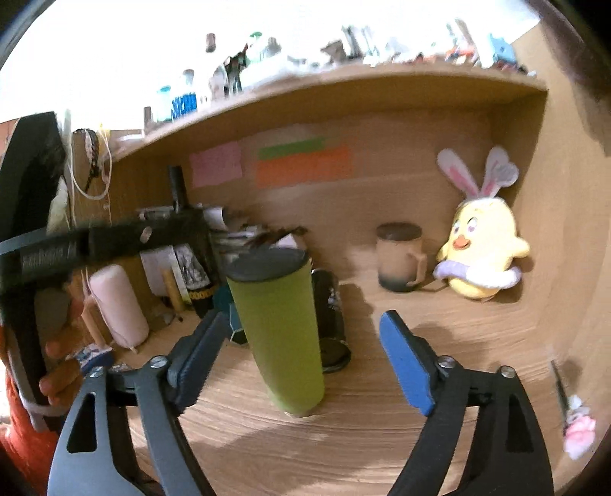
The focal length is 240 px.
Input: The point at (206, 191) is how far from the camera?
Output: approximately 0.552 meters
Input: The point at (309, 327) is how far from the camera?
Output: approximately 0.183 meters
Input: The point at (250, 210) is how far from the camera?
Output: approximately 0.540 meters
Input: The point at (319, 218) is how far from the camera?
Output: approximately 0.503 meters
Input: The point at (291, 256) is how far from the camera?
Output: approximately 0.182 meters
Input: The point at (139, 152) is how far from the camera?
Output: approximately 0.328 meters
